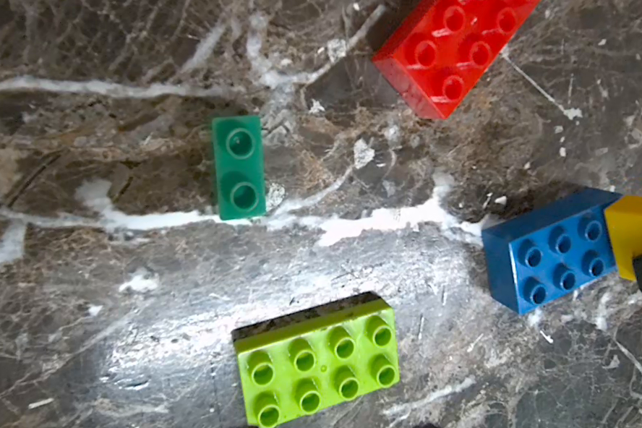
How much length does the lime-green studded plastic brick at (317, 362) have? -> roughly 6.2 cm
